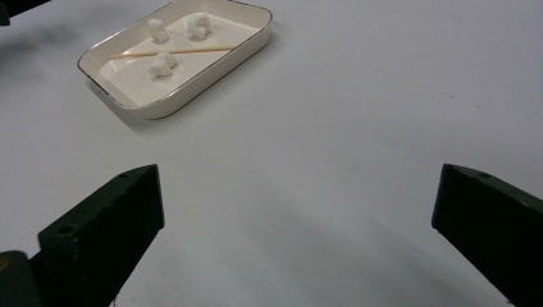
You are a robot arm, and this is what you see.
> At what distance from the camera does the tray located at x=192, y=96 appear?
21.1 cm
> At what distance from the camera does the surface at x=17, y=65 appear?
33.3 cm
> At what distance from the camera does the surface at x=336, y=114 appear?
17.3 cm
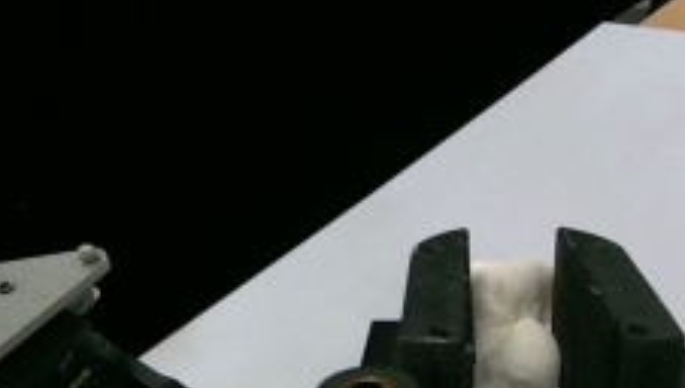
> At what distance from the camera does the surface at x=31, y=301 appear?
21.4 cm
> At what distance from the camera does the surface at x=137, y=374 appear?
25.1 cm
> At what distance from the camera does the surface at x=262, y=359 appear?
44.0 cm
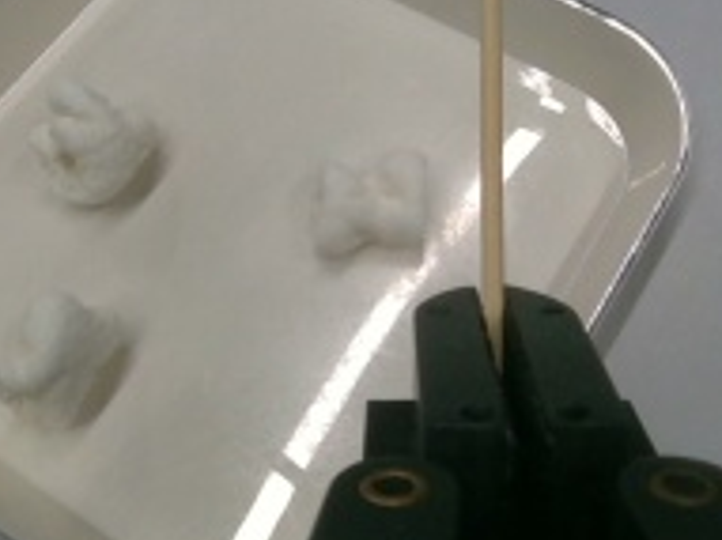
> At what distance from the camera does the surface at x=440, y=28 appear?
19.6 cm
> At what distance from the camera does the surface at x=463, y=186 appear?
17.9 cm
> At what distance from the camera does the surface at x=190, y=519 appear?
15.4 cm
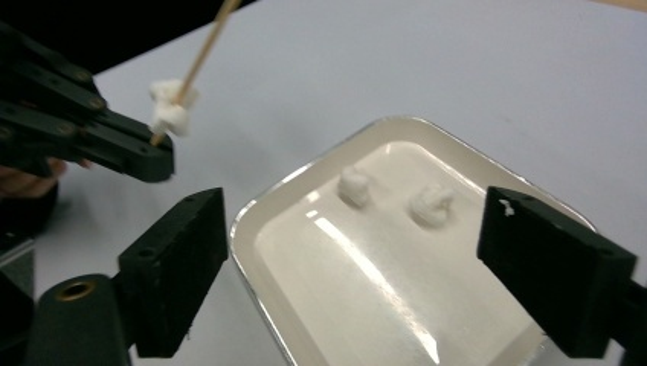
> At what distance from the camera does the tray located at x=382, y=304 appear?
16.7 cm
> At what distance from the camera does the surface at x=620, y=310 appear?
6.2 cm
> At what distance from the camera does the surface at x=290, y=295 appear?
18.0 cm
